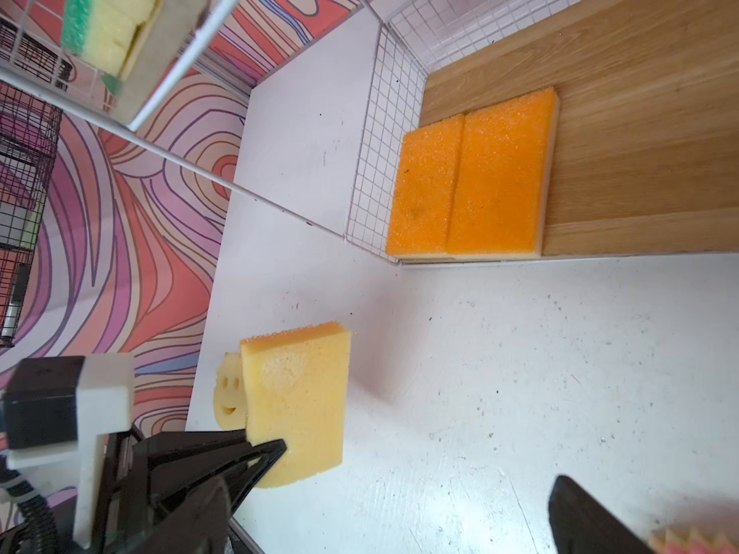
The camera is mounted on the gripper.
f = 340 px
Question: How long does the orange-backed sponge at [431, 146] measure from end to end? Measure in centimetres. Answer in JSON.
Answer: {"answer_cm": 11.8}

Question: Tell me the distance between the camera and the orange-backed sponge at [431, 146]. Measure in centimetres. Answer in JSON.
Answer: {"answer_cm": 31.0}

